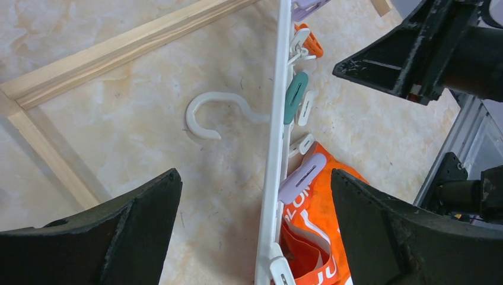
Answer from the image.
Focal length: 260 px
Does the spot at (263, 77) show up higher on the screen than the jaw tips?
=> yes
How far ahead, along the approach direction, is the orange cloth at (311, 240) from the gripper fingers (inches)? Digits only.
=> 0.3
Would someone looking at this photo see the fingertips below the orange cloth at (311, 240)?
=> no
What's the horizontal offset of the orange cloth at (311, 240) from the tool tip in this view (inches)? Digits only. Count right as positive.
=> 2.2
